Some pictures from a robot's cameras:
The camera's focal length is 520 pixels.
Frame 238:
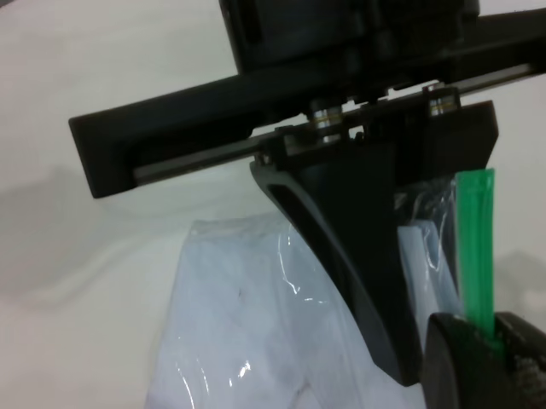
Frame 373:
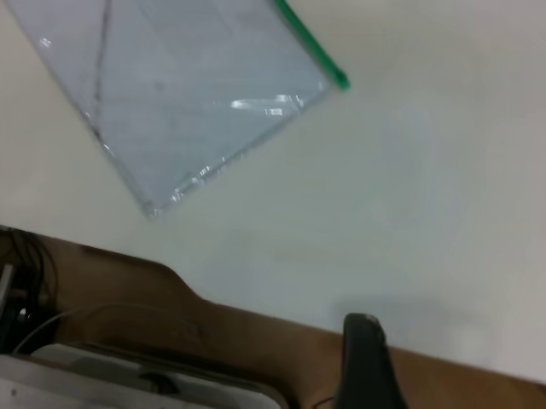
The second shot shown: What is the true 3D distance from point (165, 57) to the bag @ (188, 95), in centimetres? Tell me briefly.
approx 4.6 centimeters

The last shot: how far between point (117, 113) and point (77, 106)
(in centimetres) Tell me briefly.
Approximately 4.2 centimeters.

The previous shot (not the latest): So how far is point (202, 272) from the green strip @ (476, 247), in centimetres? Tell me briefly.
About 25.5 centimeters, straight-line.

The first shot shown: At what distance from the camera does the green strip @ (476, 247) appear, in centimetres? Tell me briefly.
Close to 11.4 centimeters.

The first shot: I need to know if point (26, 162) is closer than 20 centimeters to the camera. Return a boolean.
False

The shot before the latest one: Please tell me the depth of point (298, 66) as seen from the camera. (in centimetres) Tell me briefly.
About 11.7 centimeters.

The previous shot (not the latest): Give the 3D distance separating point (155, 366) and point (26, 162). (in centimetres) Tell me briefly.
Looks like 26.1 centimeters.

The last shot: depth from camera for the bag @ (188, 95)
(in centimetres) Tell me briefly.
Roughly 51.6 centimeters.

